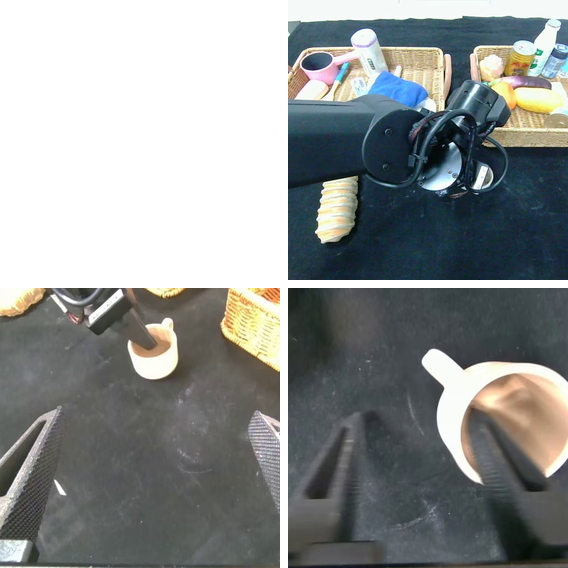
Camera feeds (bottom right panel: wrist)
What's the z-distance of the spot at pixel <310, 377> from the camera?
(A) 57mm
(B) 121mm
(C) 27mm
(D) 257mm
B
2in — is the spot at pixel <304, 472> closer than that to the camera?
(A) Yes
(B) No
B
